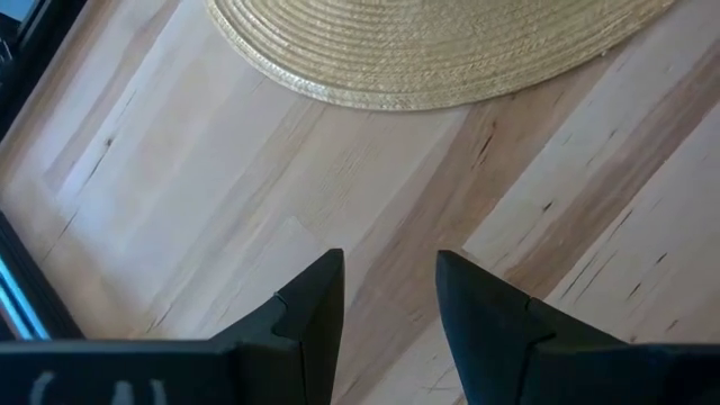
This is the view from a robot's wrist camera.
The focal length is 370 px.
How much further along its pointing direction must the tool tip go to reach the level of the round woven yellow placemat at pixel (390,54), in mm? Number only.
125
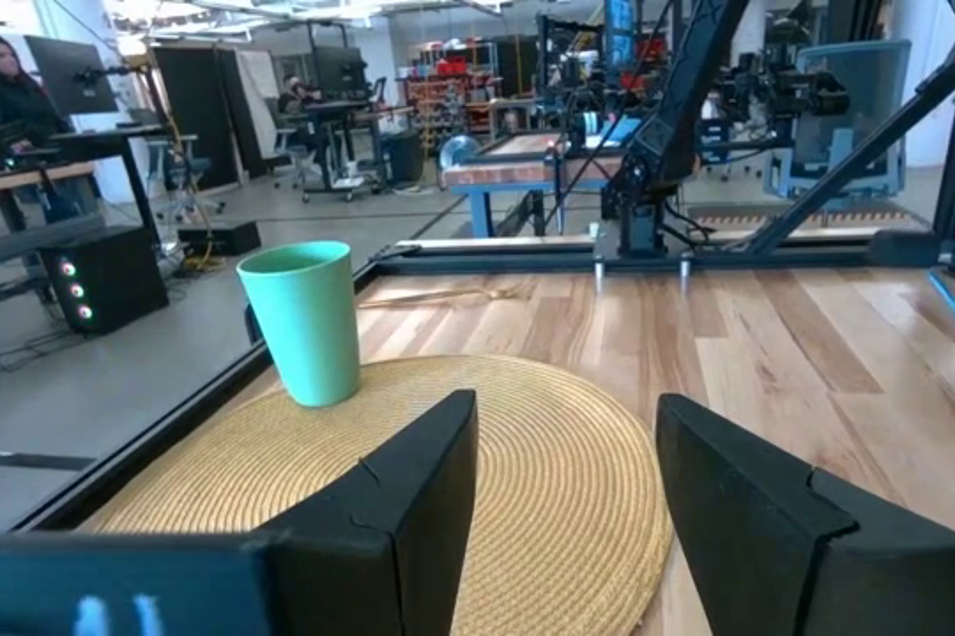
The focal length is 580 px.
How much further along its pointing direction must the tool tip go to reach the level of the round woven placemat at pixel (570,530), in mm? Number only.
168
